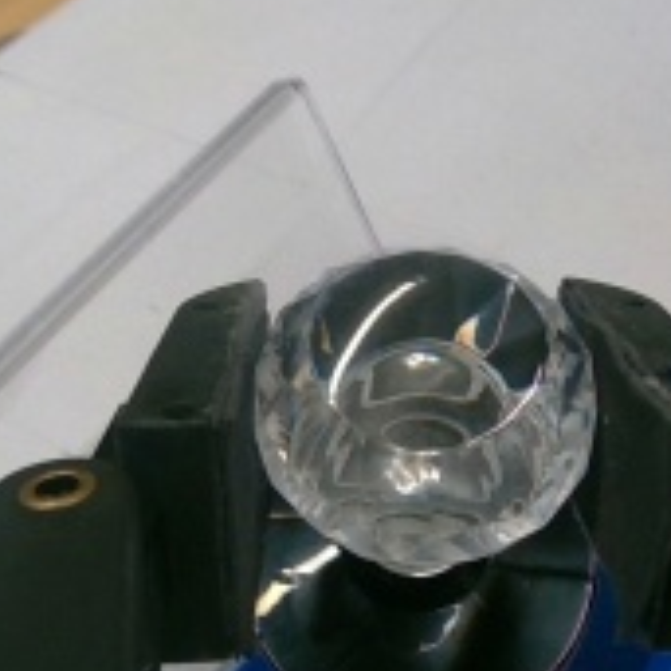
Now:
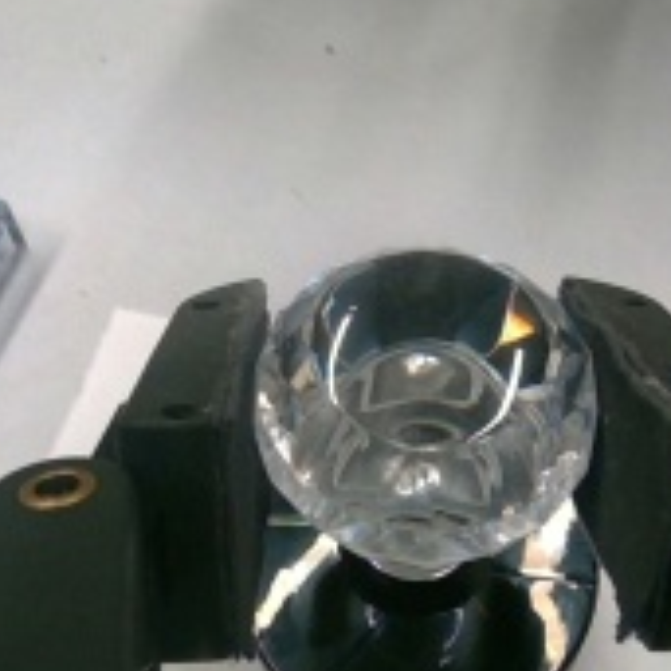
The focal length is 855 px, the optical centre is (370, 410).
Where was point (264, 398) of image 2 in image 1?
moved
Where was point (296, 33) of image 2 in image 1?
out of view
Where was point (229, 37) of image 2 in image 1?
out of view
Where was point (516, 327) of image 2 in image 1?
moved
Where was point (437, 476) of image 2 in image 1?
moved
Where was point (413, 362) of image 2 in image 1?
moved
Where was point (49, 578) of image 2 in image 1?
on the gripper
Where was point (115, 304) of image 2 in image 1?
out of view
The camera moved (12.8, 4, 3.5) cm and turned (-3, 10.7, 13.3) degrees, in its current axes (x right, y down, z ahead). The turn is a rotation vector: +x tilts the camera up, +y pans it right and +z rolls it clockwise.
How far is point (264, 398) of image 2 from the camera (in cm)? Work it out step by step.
Match in image 1: it moved, so can't triangulate
Depth ≈ 8.1 cm
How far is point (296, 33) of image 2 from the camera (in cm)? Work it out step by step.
Match in image 1: out of view, so can't triangulate
Depth ≈ 22.4 cm
